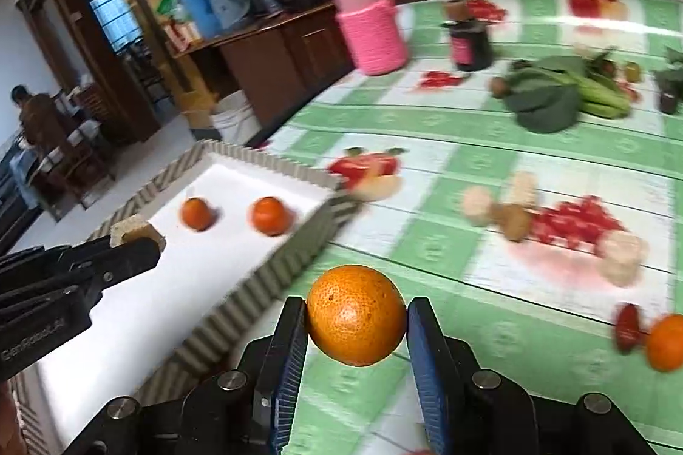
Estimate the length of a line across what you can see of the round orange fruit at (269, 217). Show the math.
Actual span ≈ 3.0 cm
Endpoints: (257, 230), (283, 204)
Apparent span = √((283 − 257)² + (230 − 204)²) = 37 px
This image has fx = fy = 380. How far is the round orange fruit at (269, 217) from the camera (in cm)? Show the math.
Depth = focal length × actual span ÷ apparent span = 380 × 3.0 ÷ 37 = 30.8 cm
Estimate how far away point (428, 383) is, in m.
0.084
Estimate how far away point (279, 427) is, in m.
0.070
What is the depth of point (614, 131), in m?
0.271
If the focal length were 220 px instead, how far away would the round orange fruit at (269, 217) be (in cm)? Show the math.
Depth = focal length × actual span ÷ apparent span = 220 × 3.0 ÷ 37 = 17.8 cm
